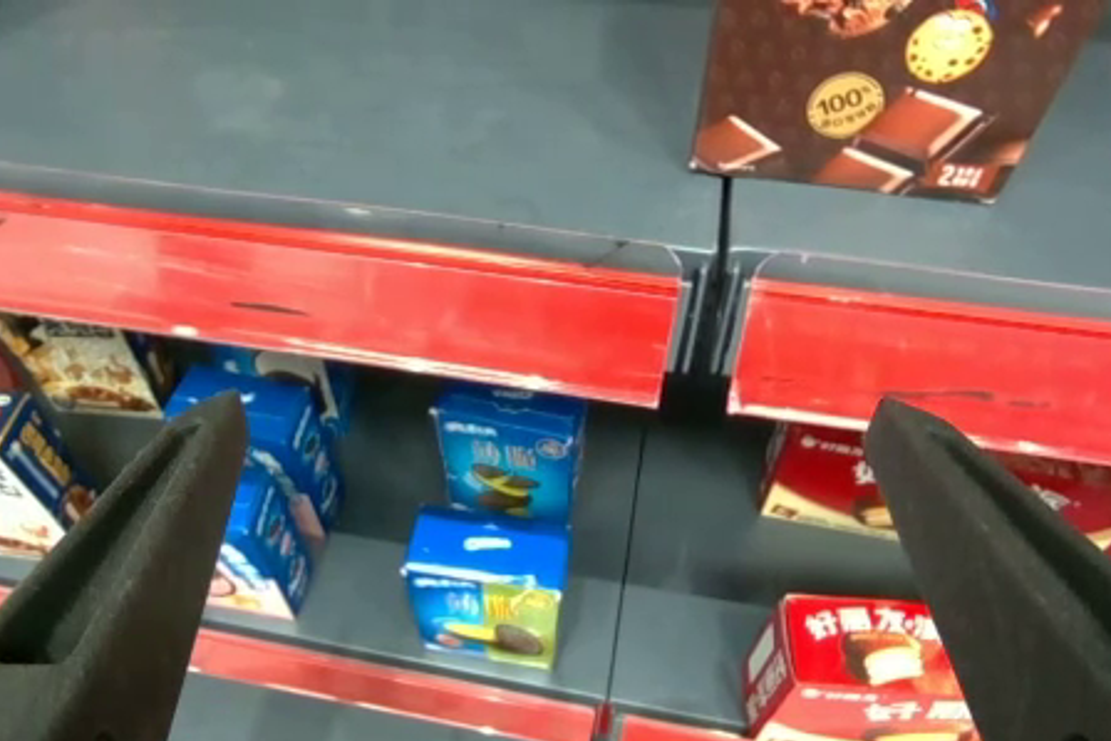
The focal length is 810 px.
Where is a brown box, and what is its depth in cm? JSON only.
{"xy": [881, 90], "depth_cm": 21.0}
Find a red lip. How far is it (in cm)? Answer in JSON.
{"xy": [212, 249], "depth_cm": 25.0}
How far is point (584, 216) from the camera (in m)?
0.236
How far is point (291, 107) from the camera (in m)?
0.276
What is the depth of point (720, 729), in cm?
56.1
